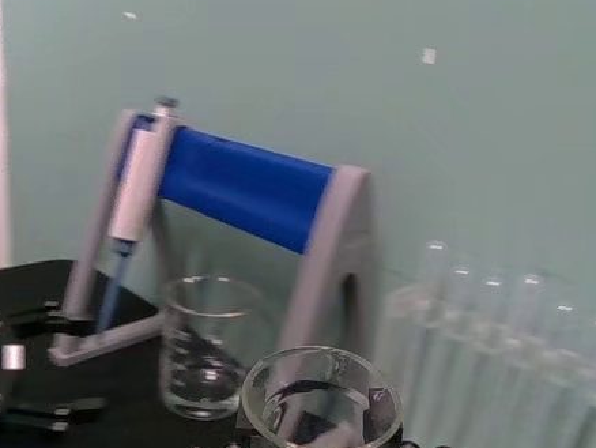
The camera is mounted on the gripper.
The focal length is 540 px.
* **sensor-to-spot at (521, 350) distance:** 356 millimetres
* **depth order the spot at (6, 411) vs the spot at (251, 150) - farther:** the spot at (251, 150)
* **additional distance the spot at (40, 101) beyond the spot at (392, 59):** 429 millimetres
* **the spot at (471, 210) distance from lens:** 427 millimetres
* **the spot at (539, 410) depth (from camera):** 409 millimetres
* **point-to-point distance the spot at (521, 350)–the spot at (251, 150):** 258 millimetres
